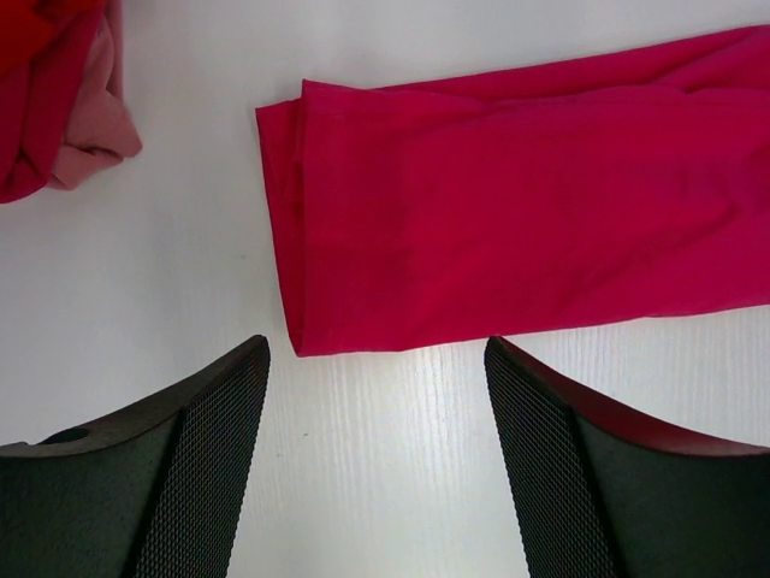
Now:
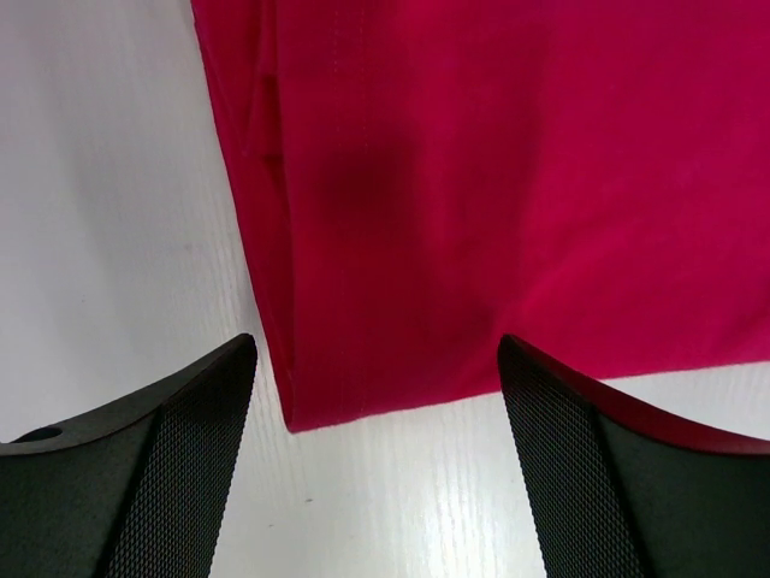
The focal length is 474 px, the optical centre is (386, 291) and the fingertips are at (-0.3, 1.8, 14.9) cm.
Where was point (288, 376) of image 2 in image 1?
[299, 332]
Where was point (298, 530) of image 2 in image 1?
[298, 459]
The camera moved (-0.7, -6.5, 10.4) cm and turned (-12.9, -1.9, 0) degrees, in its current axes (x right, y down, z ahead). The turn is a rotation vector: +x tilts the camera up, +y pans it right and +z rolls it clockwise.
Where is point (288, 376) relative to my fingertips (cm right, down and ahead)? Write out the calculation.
Same point in image 1: (299, 332)
Lens distortion: small
With the camera's turn undone = (299, 332) rotated by (12.9, 1.9, 0) degrees = (315, 225)
Disparity in y = 225 − 376 = -151 px
Pixels from centre = 225 − 291 = -66 px
Depth = (focal length × move down − pixels from centre × move ahead) ÷ disparity = (474 × (-6.5) − (-66) × 10.4) ÷ (-151) = (-3081 − (-686.4)) ÷ (-151) = -2394.6 ÷ (-151) = 15.9 cm
Right of the camera = (x − centre x) × depth ÷ focal length = (288 − 386) × 15.9 ÷ 474 = -3.3 cm
Down from the camera = (y − centre y) × depth ÷ focal length = (376 − 291) × 15.9 ÷ 474 = 2.9 cm
Offset = (right, down, depth) − fingertips = (-3.3, 2.9, 15.9) − (-0.3, 1.8, 14.9) = (-3.0, 1.1, 1.0) cm
Is that point where the fingertips would close? maybe
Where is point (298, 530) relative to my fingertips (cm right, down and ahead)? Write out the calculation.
Same point in image 1: (298, 459)
Lens distortion: small
With the camera's turn undone = (298, 459) rotated by (12.9, 1.9, 0) degrees = (318, 345)
Disparity in y = 345 − 530 = -185 px
Pixels from centre = 345 − 291 = 54 px
Depth = (focal length × move down − pixels from centre × move ahead) ÷ disparity = (474 × (-6.5) − 54 × 10.4) ÷ (-185) = (-3081 − 561.6) ÷ (-185) = -3642.6 ÷ (-185) = 19.7 cm
Right of the camera = (x − centre x) × depth ÷ focal length = (298 − 386) × 19.7 ÷ 474 = -3.7 cm
Down from the camera = (y − centre y) × depth ÷ focal length = (530 − 291) × 19.7 ÷ 474 = 9.9 cm
Offset = (right, down, depth) − fingertips = (-3.7, 9.9, 19.7) − (-0.3, 1.8, 14.9) = (-3.4, 8.1, 4.8) cm
Is that point where the fingertips would close? no
